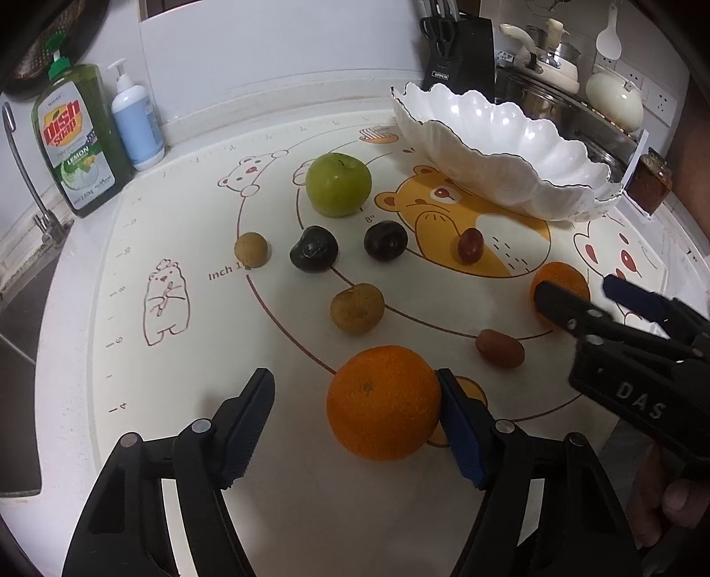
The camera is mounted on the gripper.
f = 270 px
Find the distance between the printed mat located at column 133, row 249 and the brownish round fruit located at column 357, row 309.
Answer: 21.9 centimeters
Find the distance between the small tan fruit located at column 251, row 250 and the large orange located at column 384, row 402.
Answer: 12.4 centimeters
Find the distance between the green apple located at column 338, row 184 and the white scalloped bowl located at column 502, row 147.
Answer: 29.5 centimeters
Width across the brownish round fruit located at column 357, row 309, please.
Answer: 2.8 centimeters
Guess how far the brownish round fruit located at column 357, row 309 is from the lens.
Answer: 13.2 centimeters
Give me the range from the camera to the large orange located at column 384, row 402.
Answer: 9.1 centimeters
